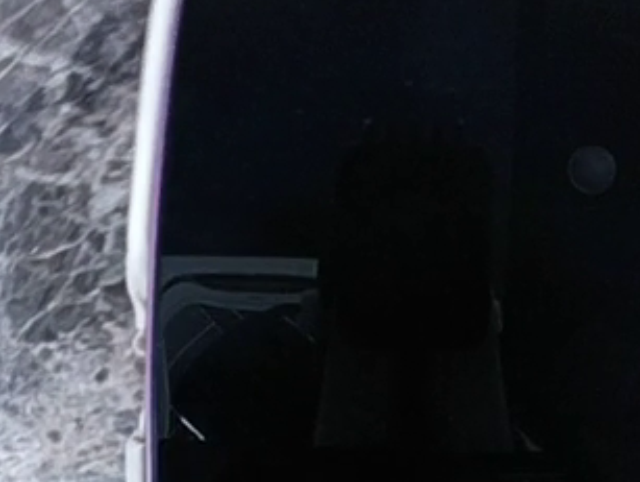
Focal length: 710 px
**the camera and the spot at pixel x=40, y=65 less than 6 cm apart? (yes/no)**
no

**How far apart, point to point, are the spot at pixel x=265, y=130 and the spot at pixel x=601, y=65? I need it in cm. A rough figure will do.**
about 4 cm

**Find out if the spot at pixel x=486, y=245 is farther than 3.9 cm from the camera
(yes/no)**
yes

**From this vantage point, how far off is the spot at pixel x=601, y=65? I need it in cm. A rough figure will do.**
about 9 cm

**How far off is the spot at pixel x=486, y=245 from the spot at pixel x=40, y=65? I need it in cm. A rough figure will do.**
about 7 cm

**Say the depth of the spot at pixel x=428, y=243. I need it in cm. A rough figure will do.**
about 9 cm

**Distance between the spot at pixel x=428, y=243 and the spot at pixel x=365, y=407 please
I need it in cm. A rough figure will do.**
about 2 cm

